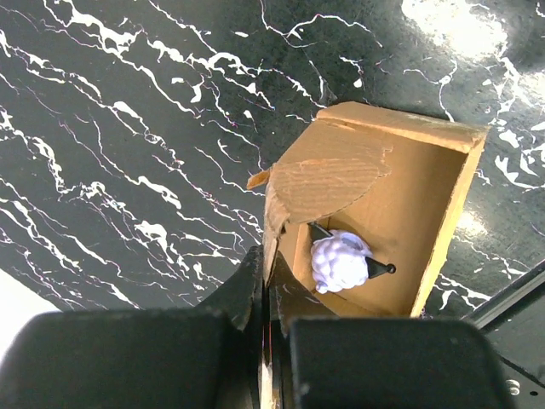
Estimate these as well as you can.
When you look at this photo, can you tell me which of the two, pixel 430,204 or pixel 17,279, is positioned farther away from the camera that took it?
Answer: Pixel 17,279, I'd say.
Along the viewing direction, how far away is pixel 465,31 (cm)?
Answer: Looks like 20.9 cm.
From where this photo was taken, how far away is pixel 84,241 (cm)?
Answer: The camera is 40.2 cm from pixel 84,241.
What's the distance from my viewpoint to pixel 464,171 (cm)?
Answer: I'd say 17.4 cm.
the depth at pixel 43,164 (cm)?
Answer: It's about 36.9 cm away.
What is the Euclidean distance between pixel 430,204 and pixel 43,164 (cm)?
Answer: 39.7 cm
